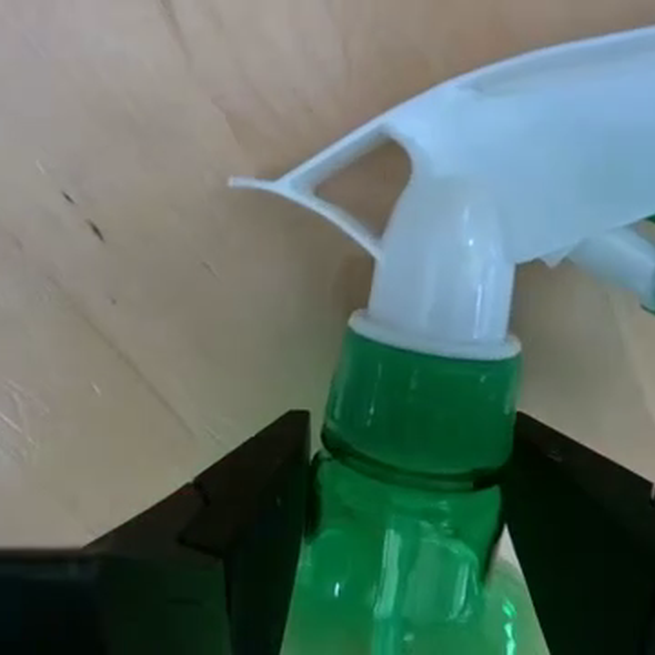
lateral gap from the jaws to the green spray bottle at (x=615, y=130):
1 inch to the right
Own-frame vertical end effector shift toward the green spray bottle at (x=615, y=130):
up
